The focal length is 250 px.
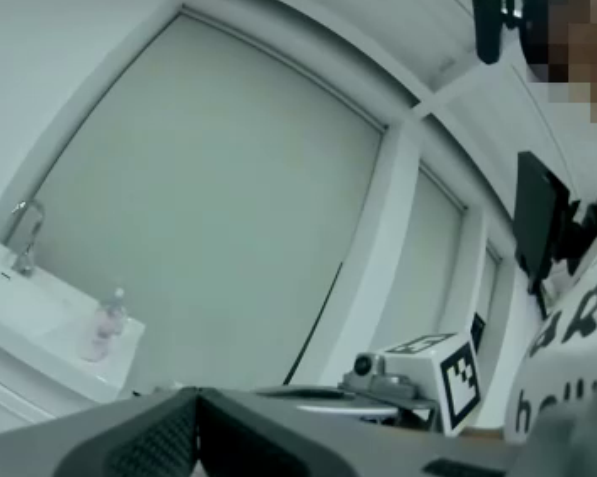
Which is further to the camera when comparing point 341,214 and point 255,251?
point 341,214

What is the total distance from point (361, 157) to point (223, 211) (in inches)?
39.89

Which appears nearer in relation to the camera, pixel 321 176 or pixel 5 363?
pixel 5 363

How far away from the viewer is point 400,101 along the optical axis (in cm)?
176.5

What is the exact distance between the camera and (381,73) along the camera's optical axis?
1.726 metres

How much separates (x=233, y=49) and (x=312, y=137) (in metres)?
0.733

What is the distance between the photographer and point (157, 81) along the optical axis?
111.0 cm

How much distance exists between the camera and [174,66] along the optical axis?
117.2 centimetres

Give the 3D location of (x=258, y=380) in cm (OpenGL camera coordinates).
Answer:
(-16.2, -71.7, -117.7)

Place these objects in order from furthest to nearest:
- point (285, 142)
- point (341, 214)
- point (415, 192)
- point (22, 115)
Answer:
1. point (415, 192)
2. point (341, 214)
3. point (285, 142)
4. point (22, 115)

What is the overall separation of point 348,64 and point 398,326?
1.675 m

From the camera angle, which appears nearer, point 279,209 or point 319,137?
point 279,209

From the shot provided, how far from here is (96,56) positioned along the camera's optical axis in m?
0.809

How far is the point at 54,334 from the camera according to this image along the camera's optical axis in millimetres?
381

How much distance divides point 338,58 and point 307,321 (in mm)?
1606

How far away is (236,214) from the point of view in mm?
1216

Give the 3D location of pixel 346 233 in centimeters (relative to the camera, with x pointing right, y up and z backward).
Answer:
(27.9, 3.0, -155.4)

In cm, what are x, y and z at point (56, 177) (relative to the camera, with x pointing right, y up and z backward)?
(-104.5, 31.9, -78.7)

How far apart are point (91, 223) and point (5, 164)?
18.02 inches

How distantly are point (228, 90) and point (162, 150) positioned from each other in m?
0.543

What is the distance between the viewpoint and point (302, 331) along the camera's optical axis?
4.374 feet

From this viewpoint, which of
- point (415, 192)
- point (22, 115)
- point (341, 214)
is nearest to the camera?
point (22, 115)

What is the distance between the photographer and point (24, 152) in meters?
0.596
